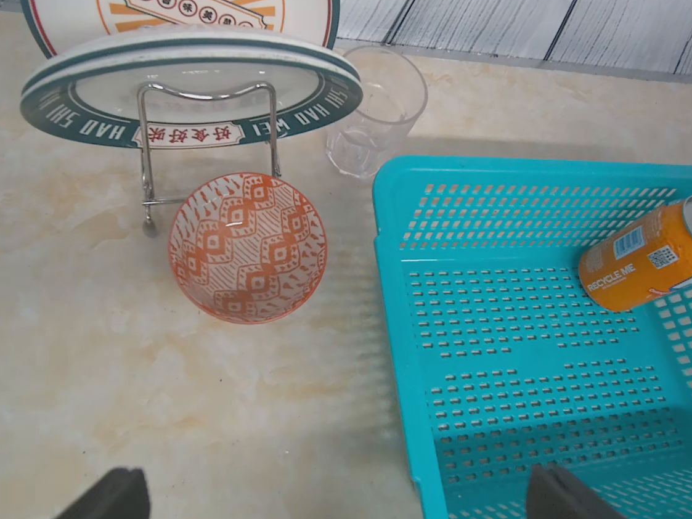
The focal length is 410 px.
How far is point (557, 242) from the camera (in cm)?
41.1
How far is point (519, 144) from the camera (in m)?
0.48
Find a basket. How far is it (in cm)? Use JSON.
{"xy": [691, 400], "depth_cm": 38.2}
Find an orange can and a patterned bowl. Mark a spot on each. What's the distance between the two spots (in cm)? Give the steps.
Orange can: at (683, 244), depth ≈ 32.3 cm
Patterned bowl: at (247, 246), depth ≈ 35.4 cm
Offset in the image plane ≈ 34.5 cm
Depth offset = 35.4 - 32.3 = 3.1 cm
Total distance = sqrt(offset in the image plane^2 + depth offset^2) = sqrt(34.5^2 + 3.1^2) = 34.6 cm
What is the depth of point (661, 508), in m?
0.29
